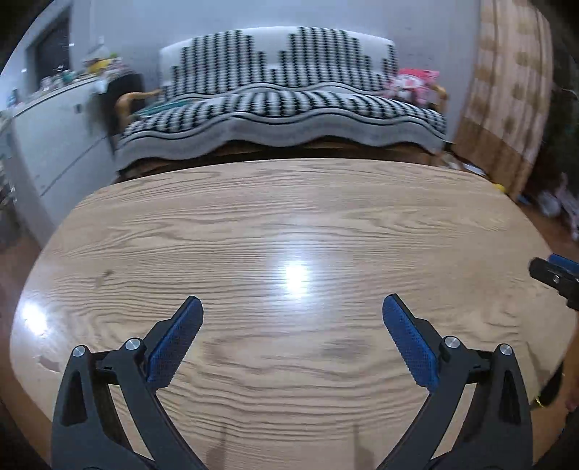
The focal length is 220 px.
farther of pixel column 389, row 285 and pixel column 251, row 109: Pixel column 251, row 109.
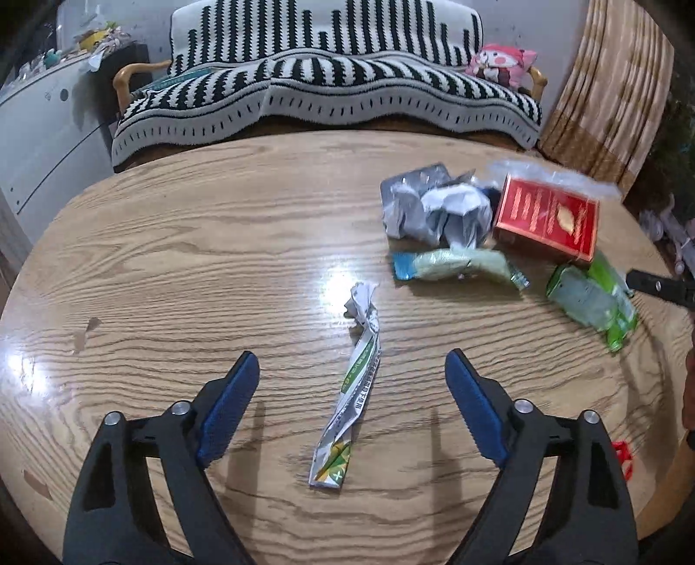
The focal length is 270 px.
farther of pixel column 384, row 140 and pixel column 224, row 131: Pixel column 224, row 131.
